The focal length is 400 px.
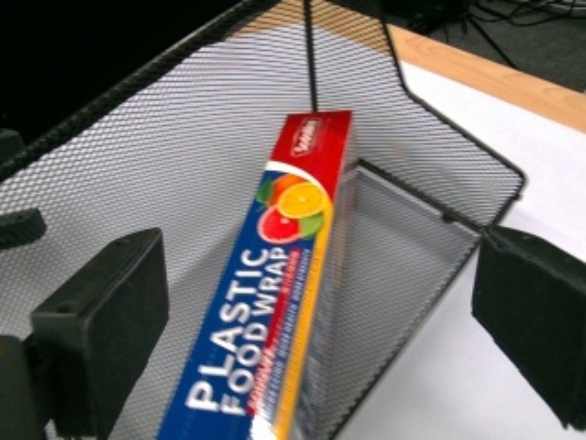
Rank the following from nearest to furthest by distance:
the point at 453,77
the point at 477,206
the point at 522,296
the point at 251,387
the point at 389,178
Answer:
the point at 522,296 < the point at 251,387 < the point at 477,206 < the point at 389,178 < the point at 453,77

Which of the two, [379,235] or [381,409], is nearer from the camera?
[381,409]

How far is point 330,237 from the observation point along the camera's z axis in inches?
8.72

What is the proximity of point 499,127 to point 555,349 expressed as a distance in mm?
340

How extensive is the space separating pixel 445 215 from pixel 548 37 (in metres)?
1.686

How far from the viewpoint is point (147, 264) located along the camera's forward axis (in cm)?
8.4

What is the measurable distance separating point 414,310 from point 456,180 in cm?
9.6

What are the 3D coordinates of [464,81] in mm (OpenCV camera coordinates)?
(183, -148, 426)

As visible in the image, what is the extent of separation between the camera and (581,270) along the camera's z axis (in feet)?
0.243

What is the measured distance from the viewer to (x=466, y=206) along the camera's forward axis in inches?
11.59

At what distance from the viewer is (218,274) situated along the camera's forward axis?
31.1cm

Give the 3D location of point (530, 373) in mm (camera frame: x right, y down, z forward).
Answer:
(48, 31, 80)

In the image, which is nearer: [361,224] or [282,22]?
[282,22]

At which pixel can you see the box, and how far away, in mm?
(284, 275), 198 mm

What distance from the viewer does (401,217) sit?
1.051 ft

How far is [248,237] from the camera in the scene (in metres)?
0.224

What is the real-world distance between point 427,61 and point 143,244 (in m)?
0.445

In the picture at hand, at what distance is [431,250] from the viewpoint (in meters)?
0.303
